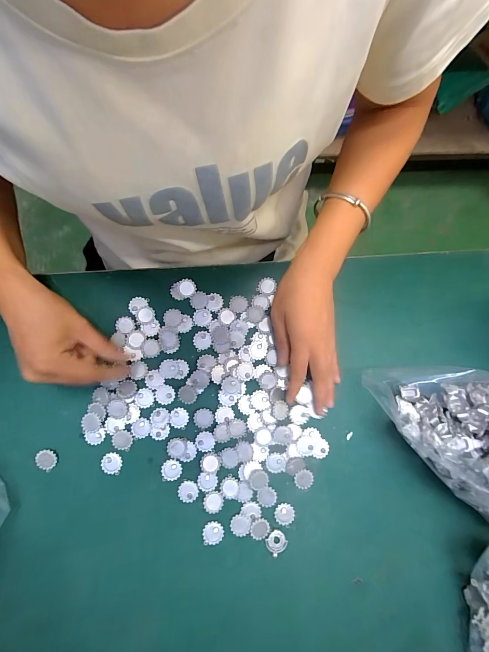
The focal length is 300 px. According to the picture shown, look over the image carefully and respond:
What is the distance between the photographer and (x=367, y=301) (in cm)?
36.2

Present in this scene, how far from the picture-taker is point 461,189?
3.931 ft

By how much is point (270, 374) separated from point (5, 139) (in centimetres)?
28.3

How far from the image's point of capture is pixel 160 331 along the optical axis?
33.4 cm

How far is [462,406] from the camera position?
0.297 meters

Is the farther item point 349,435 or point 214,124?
point 349,435

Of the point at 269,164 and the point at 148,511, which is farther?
the point at 148,511

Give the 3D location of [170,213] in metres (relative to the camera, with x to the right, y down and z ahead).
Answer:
(-0.056, -0.083, 0.224)

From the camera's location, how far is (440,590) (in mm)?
310

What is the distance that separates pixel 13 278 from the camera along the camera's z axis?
0.841ft

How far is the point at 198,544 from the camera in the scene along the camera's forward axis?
0.996 feet

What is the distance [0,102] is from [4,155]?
0.037 m

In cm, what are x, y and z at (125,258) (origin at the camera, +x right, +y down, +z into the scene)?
(-14.1, -8.0, 35.6)

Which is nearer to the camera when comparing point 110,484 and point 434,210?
point 110,484

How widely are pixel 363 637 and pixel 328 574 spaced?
2.41 inches

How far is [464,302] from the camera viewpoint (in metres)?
0.367

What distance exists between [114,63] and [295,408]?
1.026 ft

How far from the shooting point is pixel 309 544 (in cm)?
31.2

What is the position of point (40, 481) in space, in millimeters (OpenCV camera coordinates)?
(-210, 160, 306)

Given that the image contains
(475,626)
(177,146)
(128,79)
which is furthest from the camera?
(475,626)

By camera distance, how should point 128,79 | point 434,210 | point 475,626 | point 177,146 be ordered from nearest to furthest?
point 128,79 < point 177,146 < point 475,626 < point 434,210

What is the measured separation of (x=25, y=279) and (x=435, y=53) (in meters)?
0.372

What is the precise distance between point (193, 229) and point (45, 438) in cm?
26.6
